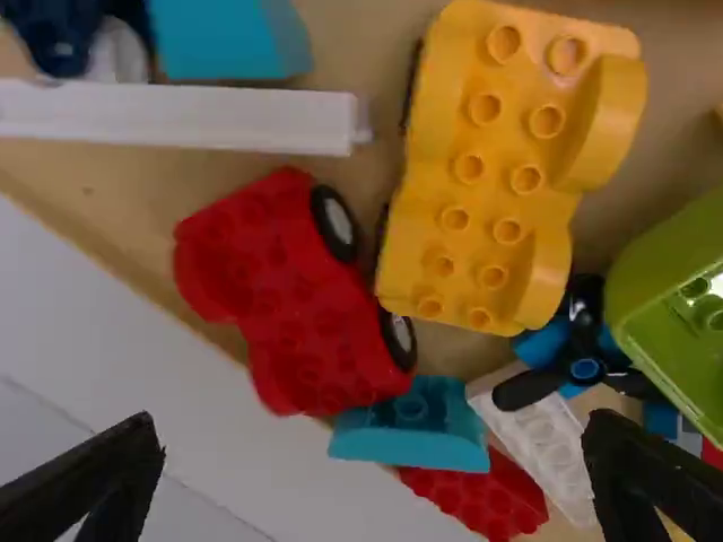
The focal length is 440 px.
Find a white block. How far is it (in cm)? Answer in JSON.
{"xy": [166, 115], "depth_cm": 11.4}
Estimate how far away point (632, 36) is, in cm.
10.2
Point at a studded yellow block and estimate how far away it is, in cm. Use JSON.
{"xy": [528, 98], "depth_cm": 11.1}
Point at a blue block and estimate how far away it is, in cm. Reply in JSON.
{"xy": [427, 428], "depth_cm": 16.7}
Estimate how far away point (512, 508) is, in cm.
20.1
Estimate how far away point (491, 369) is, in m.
0.187
